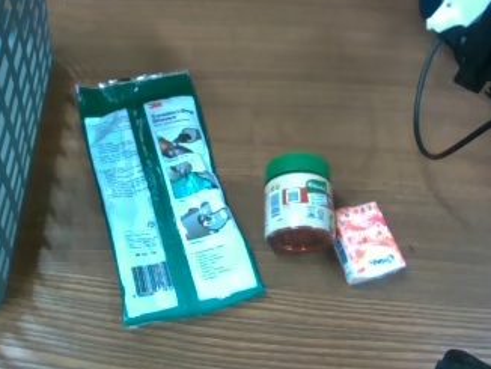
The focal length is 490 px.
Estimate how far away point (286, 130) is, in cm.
57.6
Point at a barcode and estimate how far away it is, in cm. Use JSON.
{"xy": [152, 277], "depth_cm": 47.3}
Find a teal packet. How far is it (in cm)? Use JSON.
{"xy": [182, 253], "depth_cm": 48.6}
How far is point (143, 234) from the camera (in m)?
0.495
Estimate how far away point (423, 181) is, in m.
0.550
